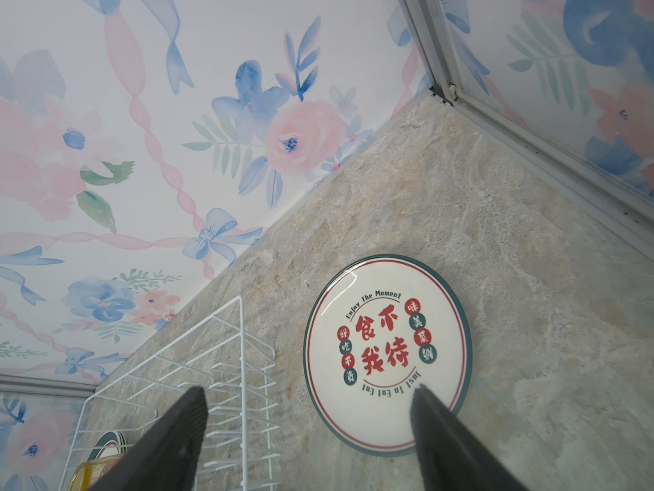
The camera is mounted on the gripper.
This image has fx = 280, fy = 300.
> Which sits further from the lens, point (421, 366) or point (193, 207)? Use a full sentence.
Of the two, point (193, 207) and point (421, 366), the farther is point (193, 207).
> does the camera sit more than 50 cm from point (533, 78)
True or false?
false
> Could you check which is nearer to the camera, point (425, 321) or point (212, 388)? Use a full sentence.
Comparing point (425, 321) with point (212, 388), the nearer to the camera is point (425, 321).
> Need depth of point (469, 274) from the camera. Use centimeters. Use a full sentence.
In camera coordinates, point (469, 274) has a depth of 30.5 cm.
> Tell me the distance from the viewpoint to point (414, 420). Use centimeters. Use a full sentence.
The camera sees point (414, 420) at a depth of 9.4 cm.
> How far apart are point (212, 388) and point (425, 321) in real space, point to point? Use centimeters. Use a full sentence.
The 3D distance between point (212, 388) and point (425, 321) comes to 38.1 cm.
